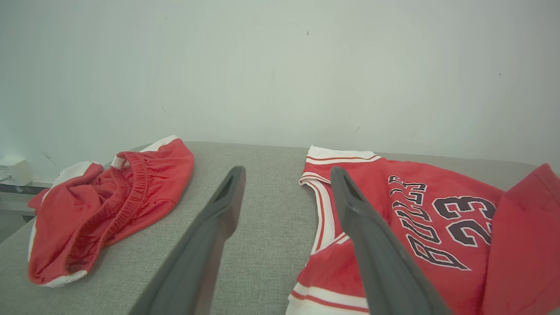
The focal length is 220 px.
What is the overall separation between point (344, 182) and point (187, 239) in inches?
2.55

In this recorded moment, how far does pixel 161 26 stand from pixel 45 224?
51.5 centimetres

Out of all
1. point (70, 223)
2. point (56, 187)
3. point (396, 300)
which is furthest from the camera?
point (56, 187)

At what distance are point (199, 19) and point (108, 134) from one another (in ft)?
1.520

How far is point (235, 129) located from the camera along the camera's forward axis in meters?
0.654

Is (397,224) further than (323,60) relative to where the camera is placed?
No

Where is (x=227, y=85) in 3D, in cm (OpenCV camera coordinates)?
(-14.5, -18.5, 60.0)

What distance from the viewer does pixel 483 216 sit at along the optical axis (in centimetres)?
26.6

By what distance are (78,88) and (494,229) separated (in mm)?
967

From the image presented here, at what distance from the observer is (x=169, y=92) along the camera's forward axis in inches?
24.00

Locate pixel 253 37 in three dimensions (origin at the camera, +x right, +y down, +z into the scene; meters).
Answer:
(-0.066, -0.295, 0.550)

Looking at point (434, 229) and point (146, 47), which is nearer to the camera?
point (434, 229)

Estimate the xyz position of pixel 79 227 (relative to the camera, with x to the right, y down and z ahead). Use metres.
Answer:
(-0.199, 0.076, 0.205)

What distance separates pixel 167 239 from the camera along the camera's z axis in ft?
0.782

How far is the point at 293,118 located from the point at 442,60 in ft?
1.432

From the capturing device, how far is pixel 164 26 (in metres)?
0.539

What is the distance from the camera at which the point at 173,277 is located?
56 millimetres

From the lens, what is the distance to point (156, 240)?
9.30 inches

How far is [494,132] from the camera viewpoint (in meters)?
0.656

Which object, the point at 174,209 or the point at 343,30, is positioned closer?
the point at 174,209

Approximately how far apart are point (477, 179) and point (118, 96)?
2.963 ft

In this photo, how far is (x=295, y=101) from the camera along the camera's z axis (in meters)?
0.618

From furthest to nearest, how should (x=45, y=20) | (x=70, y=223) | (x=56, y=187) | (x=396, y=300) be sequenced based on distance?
(x=45, y=20), (x=56, y=187), (x=70, y=223), (x=396, y=300)
